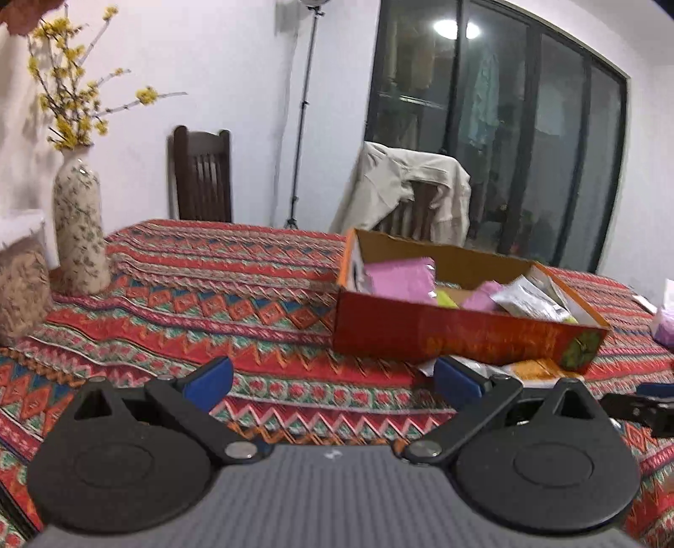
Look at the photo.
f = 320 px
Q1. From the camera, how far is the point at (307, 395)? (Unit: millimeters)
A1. 247

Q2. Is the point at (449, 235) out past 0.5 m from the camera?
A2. Yes.

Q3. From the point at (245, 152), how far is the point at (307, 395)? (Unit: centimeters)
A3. 128.5

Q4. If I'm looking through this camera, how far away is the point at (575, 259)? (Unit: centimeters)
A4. 221.8

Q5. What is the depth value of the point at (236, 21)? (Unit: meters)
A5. 0.851

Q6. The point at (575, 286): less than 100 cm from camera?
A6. Yes.

